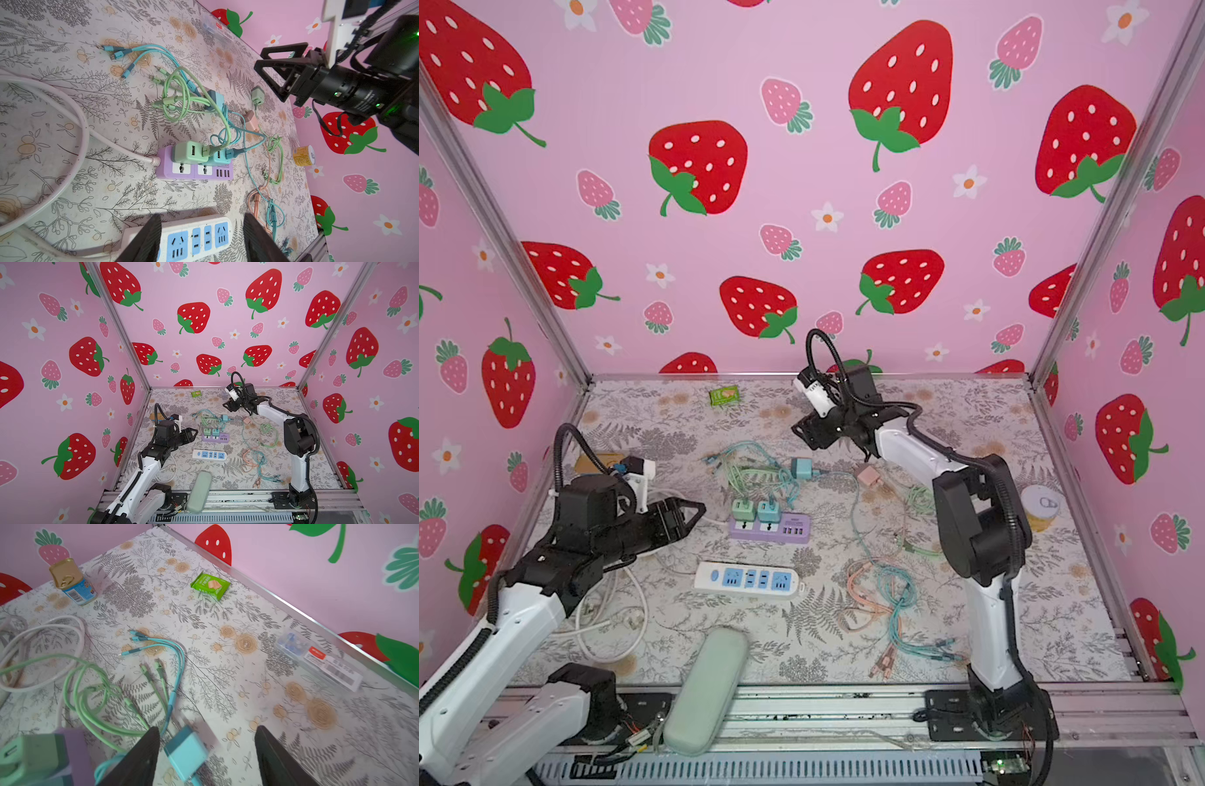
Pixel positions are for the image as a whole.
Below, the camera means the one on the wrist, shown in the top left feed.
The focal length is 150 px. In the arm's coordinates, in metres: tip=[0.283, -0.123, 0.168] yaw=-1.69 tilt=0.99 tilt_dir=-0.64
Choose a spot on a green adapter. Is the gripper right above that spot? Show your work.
Green adapter: at (190, 150)
Spot straight below the gripper: (134, 207)
Error right in the picture ≈ 0.043 m
Error up in the picture ≈ 0.069 m
Picture right, in the arm's axes = (cos(yaw), sin(yaw)) = (cos(-1.69), sin(-1.69)) = (-0.119, -0.993)
Picture up, in the arm's axes = (-sin(yaw), cos(yaw)) = (0.993, -0.119)
Move = error right * picture right + error up * picture up = 0.043 * (-0.119, -0.993) + 0.069 * (0.993, -0.119) = (0.063, -0.051) m
Target = tip + move = (0.283, -0.123) + (0.063, -0.051) = (0.346, -0.174) m
Length of the move = sqrt(0.063^2 + (-0.051)^2) = 0.081 m
Lined up (within 0.02 m)? 0.081 >= 0.02, so no
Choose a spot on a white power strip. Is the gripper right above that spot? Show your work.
White power strip: at (197, 238)
Spot straight below the gripper: (134, 207)
Error right in the picture ≈ 0.094 m
Error up in the picture ≈ -0.046 m
Picture right, in the arm's axes = (cos(yaw), sin(yaw)) = (cos(-1.69), sin(-1.69)) = (-0.119, -0.993)
Picture up, in the arm's axes = (-sin(yaw), cos(yaw)) = (0.993, -0.119)
Move = error right * picture right + error up * picture up = 0.094 * (-0.119, -0.993) + (-0.046) * (0.993, -0.119) = (-0.057, -0.088) m
Target = tip + move = (0.283, -0.123) + (-0.057, -0.088) = (0.226, -0.211) m
Length of the move = sqrt((-0.057)^2 + (-0.088)^2) = 0.105 m
Lined up (within 0.02 m)? 0.105 >= 0.02, so no
